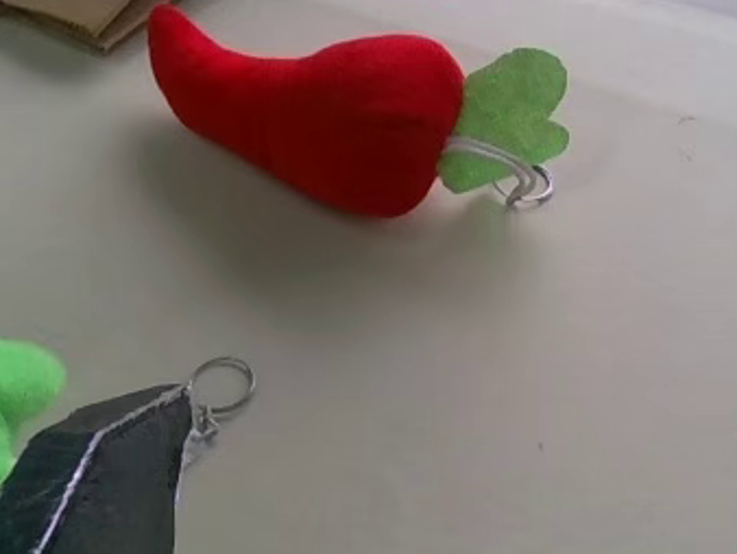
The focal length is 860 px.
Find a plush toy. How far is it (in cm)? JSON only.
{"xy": [360, 121], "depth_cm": 21.9}
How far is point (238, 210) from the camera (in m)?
0.24
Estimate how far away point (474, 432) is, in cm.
20.0
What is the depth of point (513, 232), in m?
0.23
